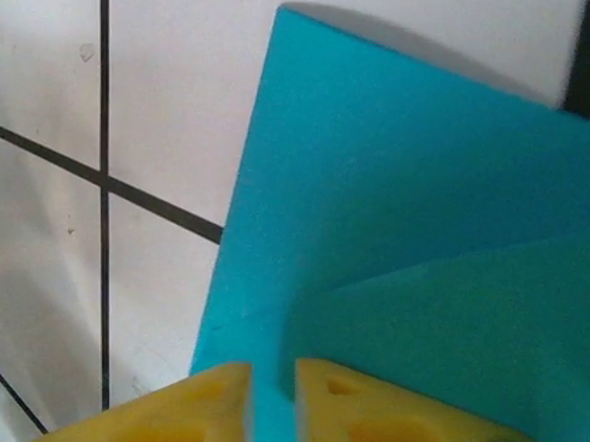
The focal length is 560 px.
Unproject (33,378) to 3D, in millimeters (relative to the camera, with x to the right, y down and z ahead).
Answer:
(-90, 54, 190)

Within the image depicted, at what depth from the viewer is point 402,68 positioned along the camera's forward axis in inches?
2.86

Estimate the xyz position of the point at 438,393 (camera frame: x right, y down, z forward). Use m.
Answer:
(0.019, 0.023, 0.077)

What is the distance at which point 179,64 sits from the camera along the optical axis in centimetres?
10.6

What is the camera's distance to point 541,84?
65mm

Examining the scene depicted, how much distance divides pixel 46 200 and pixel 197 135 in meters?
0.075

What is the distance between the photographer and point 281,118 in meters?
0.088

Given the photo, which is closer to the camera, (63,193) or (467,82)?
(467,82)

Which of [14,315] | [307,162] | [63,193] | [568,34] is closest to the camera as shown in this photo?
[568,34]

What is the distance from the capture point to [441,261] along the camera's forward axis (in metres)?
0.073

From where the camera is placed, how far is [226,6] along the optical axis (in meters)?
0.095

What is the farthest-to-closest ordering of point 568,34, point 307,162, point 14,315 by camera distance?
1. point 14,315
2. point 307,162
3. point 568,34

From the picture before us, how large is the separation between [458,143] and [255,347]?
0.171 ft

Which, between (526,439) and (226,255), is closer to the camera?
(526,439)

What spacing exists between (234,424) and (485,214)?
0.040 m

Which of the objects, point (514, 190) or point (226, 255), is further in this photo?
point (226, 255)

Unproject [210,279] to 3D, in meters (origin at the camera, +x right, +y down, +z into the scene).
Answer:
(-0.017, 0.012, 0.113)

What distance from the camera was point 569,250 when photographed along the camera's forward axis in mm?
63

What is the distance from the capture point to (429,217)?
73 millimetres

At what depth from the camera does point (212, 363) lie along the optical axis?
0.111 metres

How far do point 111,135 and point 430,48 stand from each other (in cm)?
8.2

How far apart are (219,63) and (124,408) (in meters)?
0.059

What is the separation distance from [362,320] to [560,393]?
0.027 metres
